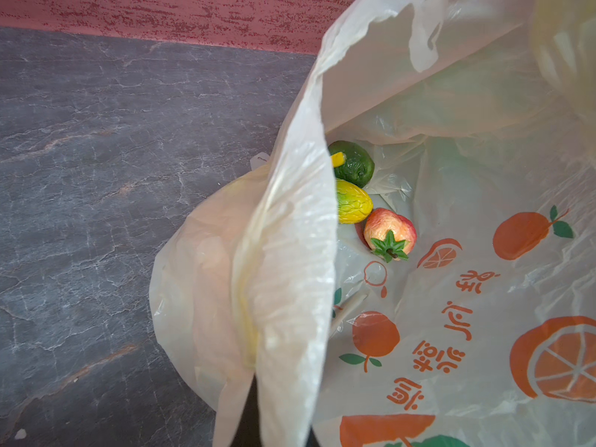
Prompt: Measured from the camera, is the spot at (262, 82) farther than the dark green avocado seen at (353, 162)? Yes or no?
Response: yes

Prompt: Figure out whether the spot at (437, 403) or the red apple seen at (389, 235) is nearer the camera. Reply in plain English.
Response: Comparing the red apple seen at (389, 235) with the spot at (437, 403), the nearer to the camera is the spot at (437, 403).

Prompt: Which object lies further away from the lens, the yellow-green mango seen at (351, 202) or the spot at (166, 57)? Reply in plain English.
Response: From the camera's viewpoint, the farther of the yellow-green mango seen at (351, 202) and the spot at (166, 57) is the spot at (166, 57).

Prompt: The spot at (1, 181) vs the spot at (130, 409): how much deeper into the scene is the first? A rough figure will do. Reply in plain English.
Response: Subtracting the depth of the spot at (130, 409) from that of the spot at (1, 181) gives 57 millimeters.

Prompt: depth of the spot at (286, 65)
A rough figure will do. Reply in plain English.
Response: The distance from the camera to the spot at (286, 65) is 528 millimeters.

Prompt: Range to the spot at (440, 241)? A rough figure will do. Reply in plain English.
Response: The camera is separated from the spot at (440, 241) by 290 millimeters.

